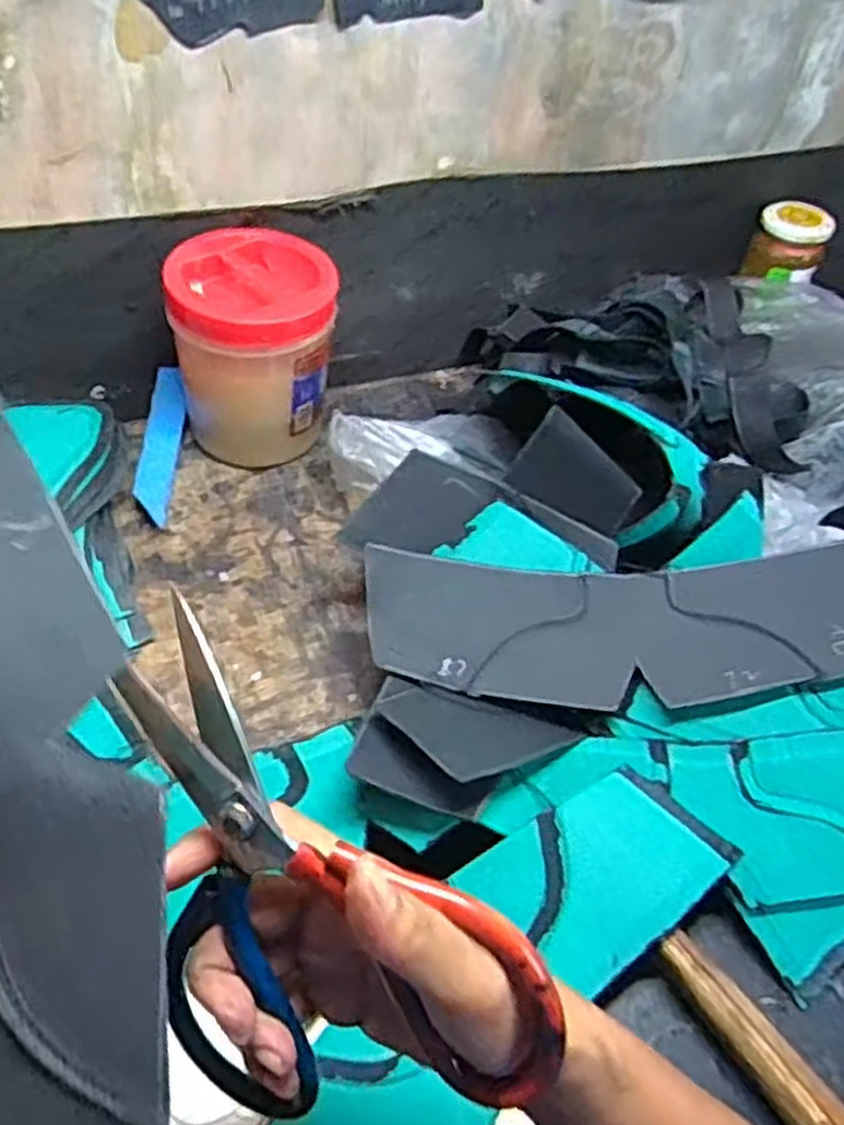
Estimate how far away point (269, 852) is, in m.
0.274
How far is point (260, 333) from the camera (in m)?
0.603
